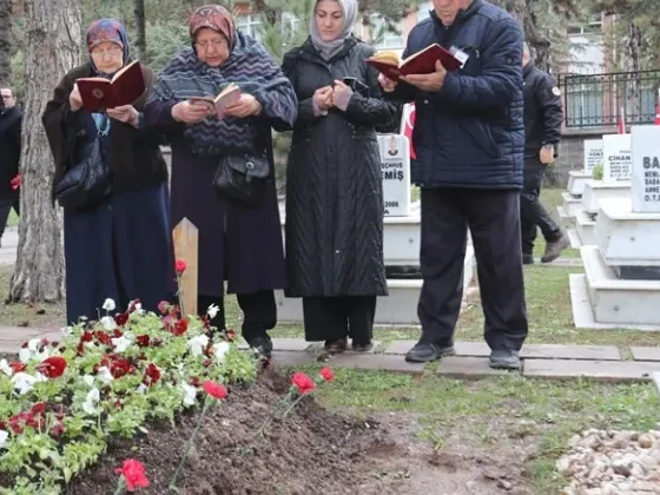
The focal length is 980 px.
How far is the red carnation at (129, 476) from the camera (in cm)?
194.2
